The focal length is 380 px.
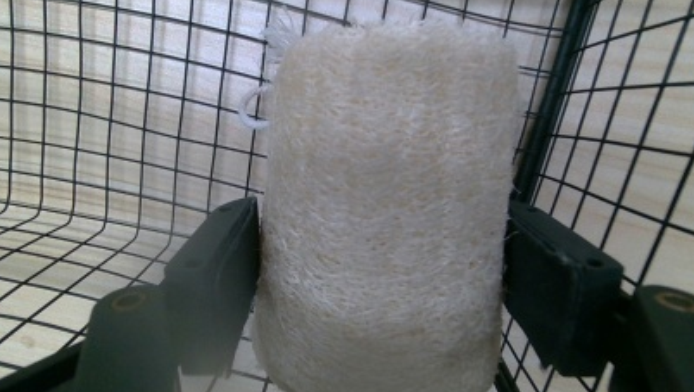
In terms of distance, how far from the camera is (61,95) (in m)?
0.136

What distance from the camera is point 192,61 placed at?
0.129 meters

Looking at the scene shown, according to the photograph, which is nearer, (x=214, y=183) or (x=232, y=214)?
(x=232, y=214)

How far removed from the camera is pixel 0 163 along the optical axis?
143 millimetres

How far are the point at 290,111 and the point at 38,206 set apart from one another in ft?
0.440

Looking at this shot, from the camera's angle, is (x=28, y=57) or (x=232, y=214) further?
(x=28, y=57)

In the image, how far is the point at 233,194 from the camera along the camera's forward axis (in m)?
0.140

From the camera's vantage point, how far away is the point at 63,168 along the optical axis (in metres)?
0.142

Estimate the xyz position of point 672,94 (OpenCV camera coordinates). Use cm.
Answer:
(10.4, -3.3, 12.2)

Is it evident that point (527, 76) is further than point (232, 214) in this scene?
Yes

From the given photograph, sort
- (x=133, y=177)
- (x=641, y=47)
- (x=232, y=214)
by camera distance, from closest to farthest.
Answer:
(x=232, y=214) < (x=641, y=47) < (x=133, y=177)

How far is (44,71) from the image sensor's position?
5.26 inches

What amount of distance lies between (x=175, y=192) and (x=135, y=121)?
2.9 cm

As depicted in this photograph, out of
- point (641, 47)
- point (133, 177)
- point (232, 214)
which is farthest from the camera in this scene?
point (133, 177)

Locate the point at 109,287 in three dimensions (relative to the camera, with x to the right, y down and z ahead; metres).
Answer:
(-0.098, 0.038, 0.152)

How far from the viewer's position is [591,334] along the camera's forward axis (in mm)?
68

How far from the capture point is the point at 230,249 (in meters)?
0.076

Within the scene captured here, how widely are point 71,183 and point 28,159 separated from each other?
0.062ft

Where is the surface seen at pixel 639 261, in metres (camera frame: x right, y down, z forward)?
(0.104, 0.023, 0.134)

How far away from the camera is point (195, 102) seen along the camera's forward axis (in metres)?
0.132

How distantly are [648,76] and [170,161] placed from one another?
0.539 feet

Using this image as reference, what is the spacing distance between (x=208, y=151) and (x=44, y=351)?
0.398 ft

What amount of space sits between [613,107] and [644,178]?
52 mm
